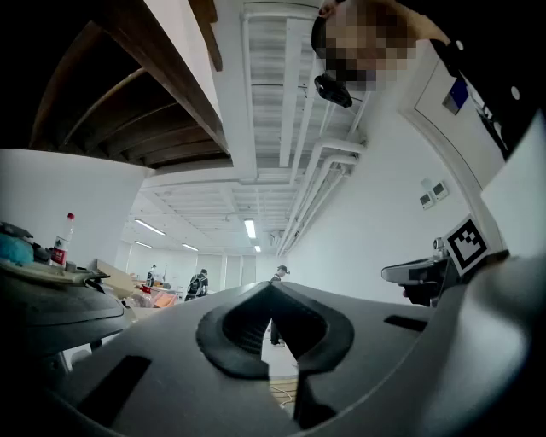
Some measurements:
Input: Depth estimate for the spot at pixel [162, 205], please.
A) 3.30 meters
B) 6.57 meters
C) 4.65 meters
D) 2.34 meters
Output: D
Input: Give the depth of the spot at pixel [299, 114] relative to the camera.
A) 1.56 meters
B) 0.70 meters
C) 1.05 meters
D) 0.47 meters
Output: C
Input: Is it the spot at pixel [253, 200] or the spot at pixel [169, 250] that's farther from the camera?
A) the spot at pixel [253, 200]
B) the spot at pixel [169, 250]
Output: B
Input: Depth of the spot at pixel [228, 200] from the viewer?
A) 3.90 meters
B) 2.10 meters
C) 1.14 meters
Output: B
